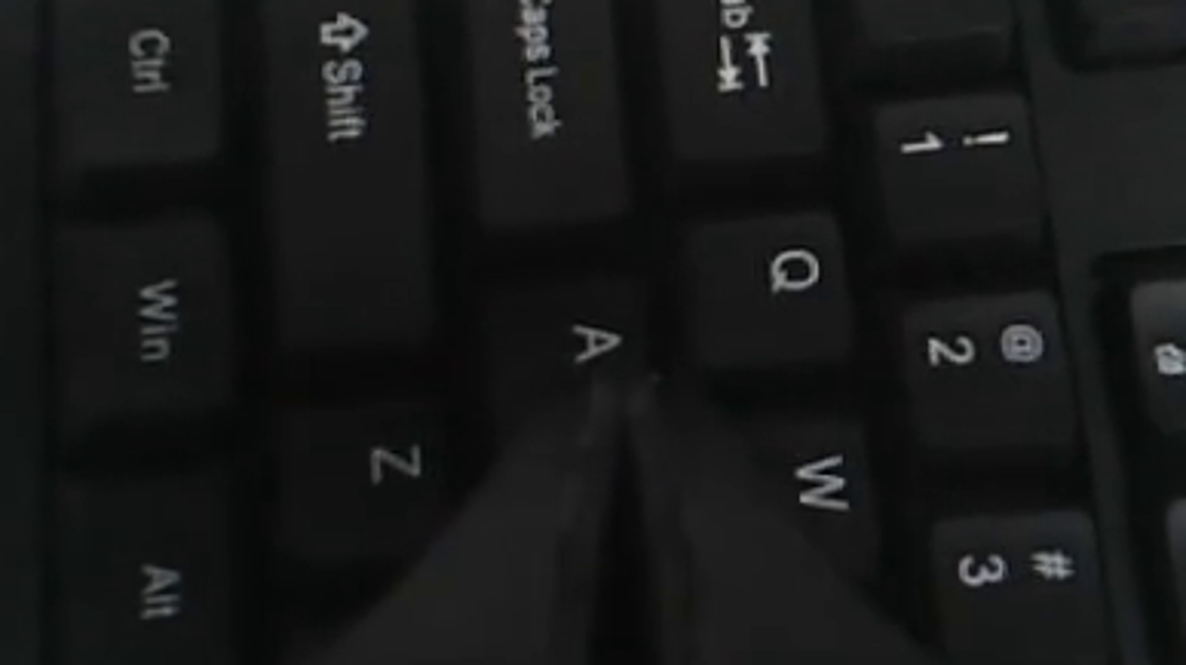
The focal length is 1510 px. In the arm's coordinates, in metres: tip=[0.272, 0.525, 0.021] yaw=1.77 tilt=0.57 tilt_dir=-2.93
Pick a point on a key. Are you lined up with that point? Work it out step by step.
Key: at (599, 344)
Going straight down, the gripper lands at: (611, 552)
Error right in the image ≈ -0.001 m
Error up in the image ≈ 0.019 m
Image right, in the arm's axes = (cos(yaw), sin(yaw)) = (cos(1.77), sin(1.77)) = (-0.198, 0.980)
Image up, in the arm's axes = (-sin(yaw), cos(yaw)) = (-0.980, -0.198)
Move = error right × image right + error up × image up = -0.001 × (-0.198, 0.980) + 0.019 × (-0.980, -0.198) = (-0.018, -0.005) m
Goal = tip + move = (0.272, 0.525) + (-0.018, -0.005) = (0.254, 0.520) m
Distance to move = √((-0.018)² + (-0.005)²) = 0.019 m
Lined up (within 0.02 m)? 0.019 < 0.02, so yes
